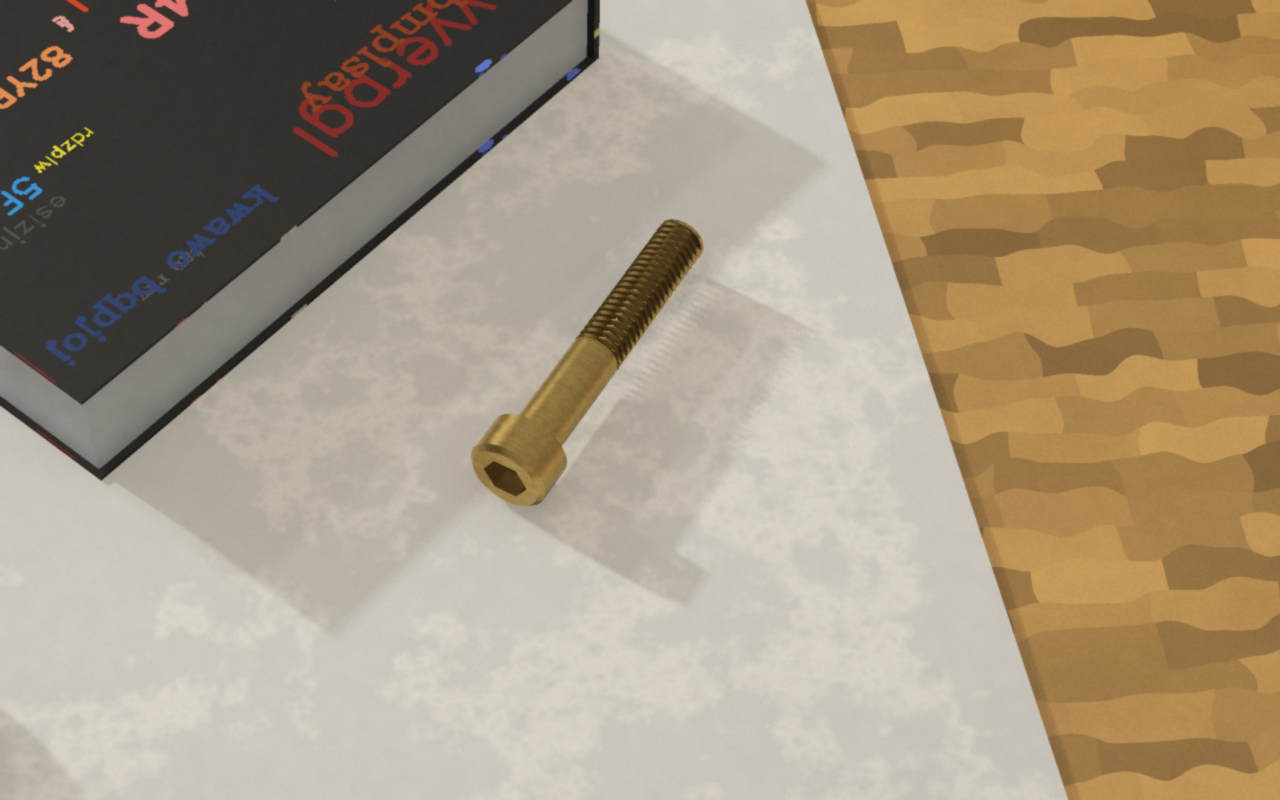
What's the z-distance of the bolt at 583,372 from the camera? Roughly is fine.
53 cm
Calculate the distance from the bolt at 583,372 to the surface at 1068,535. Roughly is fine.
11 cm
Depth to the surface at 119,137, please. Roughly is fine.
55 cm
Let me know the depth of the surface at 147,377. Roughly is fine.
52 cm
